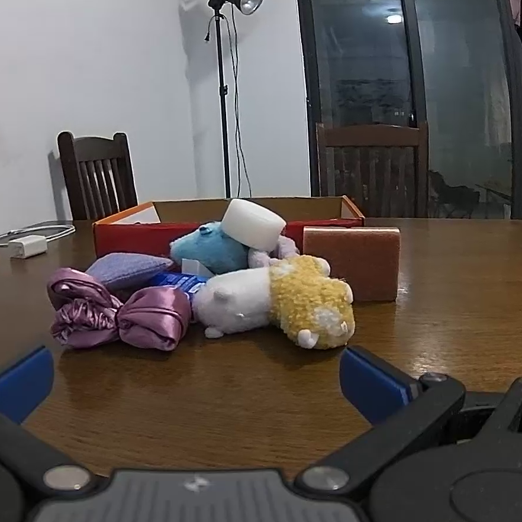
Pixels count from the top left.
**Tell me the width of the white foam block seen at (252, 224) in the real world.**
59 mm

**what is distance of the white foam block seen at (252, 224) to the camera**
425 mm

